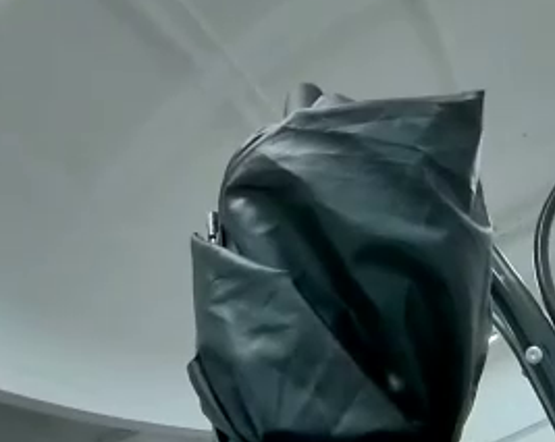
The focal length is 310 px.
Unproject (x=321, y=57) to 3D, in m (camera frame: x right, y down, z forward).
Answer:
(0.264, -1.169, 2.184)

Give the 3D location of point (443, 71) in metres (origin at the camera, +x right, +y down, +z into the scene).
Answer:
(1.234, -1.253, 2.242)

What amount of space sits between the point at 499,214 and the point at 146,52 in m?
3.698

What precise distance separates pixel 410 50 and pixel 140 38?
1825 mm

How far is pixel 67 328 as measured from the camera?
72.45 inches

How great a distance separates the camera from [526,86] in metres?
2.243

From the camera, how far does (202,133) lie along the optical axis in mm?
2427

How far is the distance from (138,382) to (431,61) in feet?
10.367

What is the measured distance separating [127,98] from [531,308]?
2519 mm

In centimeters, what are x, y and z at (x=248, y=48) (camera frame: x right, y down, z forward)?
(-22.5, -115.9, 211.6)

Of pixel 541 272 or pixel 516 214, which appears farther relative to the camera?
pixel 516 214

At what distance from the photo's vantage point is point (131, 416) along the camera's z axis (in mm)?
1724

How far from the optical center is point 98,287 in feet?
7.429

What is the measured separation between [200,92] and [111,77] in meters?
0.605

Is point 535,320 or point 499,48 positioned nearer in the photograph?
point 535,320

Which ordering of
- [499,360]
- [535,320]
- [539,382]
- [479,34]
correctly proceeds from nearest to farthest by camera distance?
[539,382] → [535,320] → [479,34] → [499,360]

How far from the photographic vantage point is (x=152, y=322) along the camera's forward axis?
245.5 cm

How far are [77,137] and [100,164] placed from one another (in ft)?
0.854

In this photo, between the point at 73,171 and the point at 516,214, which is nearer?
the point at 73,171

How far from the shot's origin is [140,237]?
2750 mm

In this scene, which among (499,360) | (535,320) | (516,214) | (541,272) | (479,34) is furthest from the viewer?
(499,360)

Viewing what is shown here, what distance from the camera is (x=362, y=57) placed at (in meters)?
2.194

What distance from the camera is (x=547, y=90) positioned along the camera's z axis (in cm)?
223.3
